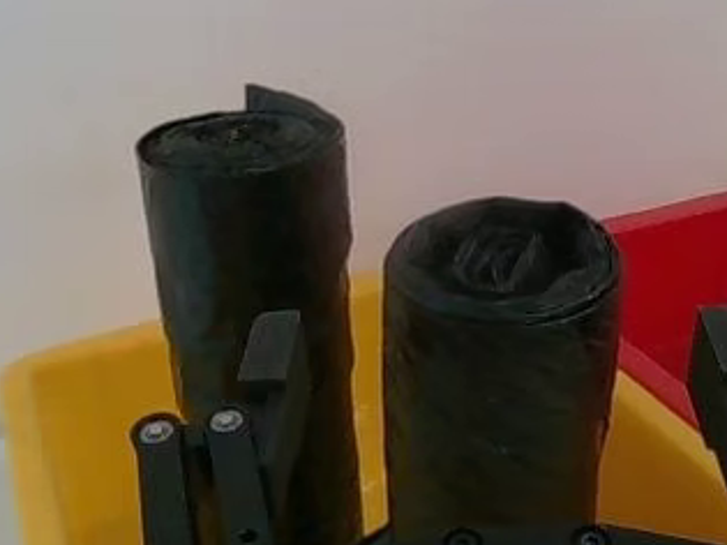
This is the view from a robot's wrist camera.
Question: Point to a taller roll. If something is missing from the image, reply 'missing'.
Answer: <250, 275>

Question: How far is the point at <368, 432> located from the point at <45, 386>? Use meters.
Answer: Approx. 0.121 meters

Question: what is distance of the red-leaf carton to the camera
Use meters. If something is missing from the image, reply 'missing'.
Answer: missing

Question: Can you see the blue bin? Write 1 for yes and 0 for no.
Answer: 0

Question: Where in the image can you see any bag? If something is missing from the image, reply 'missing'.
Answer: <499, 389>

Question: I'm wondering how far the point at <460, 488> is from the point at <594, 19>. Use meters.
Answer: Approx. 0.328 meters

